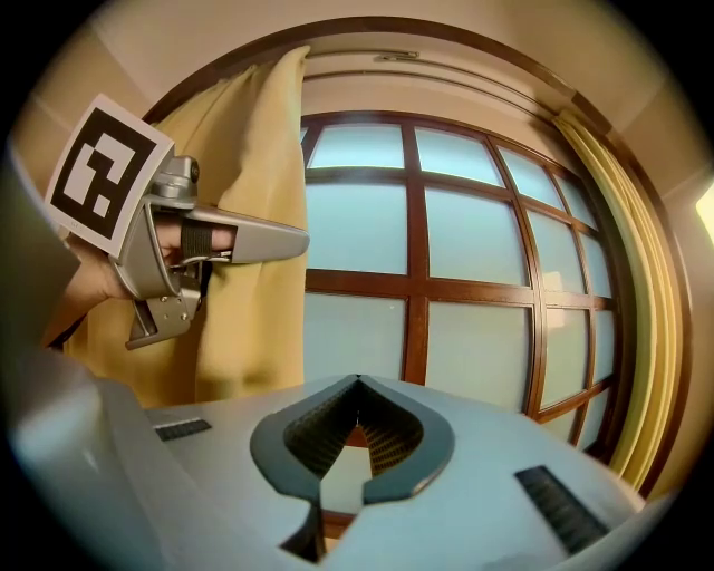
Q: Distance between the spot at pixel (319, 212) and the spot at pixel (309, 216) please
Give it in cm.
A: About 2.4 cm.
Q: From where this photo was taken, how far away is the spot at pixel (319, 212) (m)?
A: About 0.343 m from the camera.
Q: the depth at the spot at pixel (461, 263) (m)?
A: Close to 0.296 m.
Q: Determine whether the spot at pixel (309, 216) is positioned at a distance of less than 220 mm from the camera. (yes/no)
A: No.
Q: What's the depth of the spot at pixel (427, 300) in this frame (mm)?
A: Depth: 282 mm.
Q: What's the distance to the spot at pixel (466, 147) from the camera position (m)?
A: Roughly 0.364 m.
